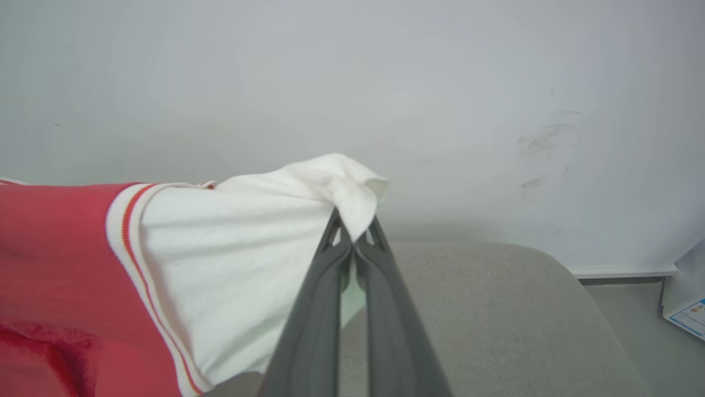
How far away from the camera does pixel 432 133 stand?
43.0cm

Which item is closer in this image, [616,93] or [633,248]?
[616,93]

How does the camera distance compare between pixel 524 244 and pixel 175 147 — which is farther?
pixel 524 244

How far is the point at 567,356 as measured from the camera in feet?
0.966

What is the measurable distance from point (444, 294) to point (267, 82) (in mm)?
385

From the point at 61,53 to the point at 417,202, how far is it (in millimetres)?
608

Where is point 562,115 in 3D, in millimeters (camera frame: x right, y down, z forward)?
(331, -126, 408)

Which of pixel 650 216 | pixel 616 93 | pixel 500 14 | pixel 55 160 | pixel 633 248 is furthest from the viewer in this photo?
pixel 633 248

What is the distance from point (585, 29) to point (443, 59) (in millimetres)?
187

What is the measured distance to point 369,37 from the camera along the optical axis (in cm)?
34.7

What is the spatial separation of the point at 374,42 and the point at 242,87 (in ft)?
0.653

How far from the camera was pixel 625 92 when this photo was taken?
1.253 ft

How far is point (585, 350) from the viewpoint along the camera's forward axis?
0.301 metres

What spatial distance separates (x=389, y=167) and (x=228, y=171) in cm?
28.6

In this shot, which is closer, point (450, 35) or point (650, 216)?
point (450, 35)

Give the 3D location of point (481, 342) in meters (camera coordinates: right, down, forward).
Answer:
(0.152, 0.170, 0.307)

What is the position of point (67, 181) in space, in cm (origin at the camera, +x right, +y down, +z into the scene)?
(-55.3, -3.0, 49.6)

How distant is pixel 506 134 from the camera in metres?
0.428

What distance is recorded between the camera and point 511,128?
42.2cm

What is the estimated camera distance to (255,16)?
33.2cm

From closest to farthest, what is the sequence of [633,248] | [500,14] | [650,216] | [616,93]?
[500,14], [616,93], [650,216], [633,248]

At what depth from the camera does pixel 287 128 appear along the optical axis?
0.428 metres

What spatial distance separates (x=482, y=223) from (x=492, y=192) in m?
0.079
